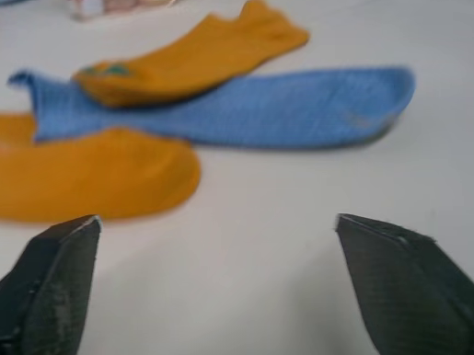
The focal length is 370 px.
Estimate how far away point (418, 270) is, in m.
0.066
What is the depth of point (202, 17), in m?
0.348
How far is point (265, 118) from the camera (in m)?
0.188
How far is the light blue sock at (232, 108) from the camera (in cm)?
18.8
